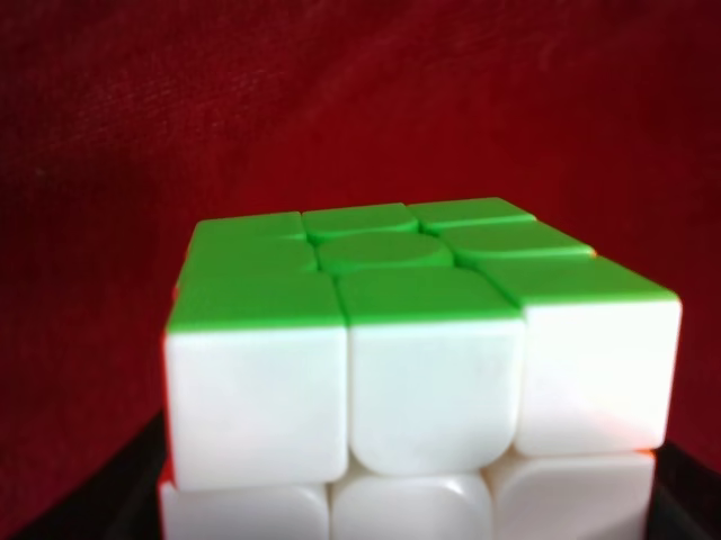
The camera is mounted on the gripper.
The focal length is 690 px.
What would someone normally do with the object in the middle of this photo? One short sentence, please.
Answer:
It is a puzzle that people twist and turn until each face is a single colour.
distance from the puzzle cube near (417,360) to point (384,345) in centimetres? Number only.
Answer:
0.4
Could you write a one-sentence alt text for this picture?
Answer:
A close-up of a puzzle cube showing green and white faces against a dark red background.
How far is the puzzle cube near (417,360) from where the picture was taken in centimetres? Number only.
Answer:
7.0
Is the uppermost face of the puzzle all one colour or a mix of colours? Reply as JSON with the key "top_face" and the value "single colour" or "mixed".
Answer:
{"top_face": "single colour"}
